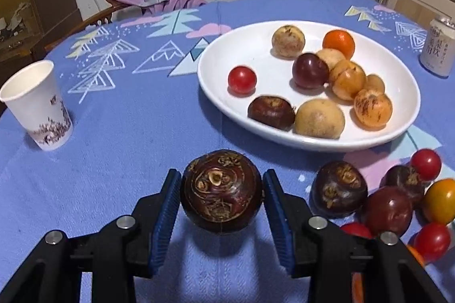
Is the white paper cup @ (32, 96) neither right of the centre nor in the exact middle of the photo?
yes
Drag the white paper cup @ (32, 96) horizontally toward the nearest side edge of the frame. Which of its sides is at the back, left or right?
right
